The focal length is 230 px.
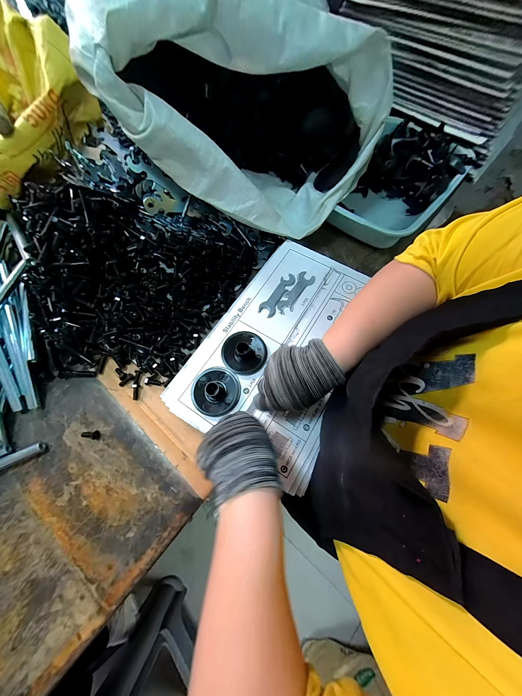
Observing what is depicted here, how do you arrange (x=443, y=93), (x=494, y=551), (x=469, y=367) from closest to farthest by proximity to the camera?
(x=494, y=551)
(x=469, y=367)
(x=443, y=93)

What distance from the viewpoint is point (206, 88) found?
1.200ft

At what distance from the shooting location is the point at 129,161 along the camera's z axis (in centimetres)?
38.0

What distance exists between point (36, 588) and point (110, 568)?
0.335ft

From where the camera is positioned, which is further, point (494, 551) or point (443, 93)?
point (443, 93)

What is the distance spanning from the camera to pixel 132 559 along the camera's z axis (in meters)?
0.305

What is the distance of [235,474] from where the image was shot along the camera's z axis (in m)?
0.214

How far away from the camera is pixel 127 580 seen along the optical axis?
301 millimetres

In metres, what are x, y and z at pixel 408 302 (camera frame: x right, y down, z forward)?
(0.162, -0.050, 0.253)

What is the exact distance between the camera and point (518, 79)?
16.28 inches

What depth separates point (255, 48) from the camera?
31.2 cm

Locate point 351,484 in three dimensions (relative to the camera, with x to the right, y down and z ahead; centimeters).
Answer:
(7.1, 10.8, 18.2)

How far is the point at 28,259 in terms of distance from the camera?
0.355 metres

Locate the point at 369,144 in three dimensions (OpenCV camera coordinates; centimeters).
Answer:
(19.2, -36.2, 40.8)

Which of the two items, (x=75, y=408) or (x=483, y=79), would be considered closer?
(x=75, y=408)

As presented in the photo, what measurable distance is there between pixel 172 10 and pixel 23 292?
0.447 meters

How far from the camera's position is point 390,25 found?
44.8 cm

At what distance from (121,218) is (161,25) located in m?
0.232

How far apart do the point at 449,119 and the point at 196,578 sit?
1.584 m

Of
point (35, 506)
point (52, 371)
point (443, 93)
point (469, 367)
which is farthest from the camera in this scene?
point (443, 93)

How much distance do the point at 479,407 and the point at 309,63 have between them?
1.613 ft

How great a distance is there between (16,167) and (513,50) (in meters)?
0.856

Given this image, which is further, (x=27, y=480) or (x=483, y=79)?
(x=483, y=79)
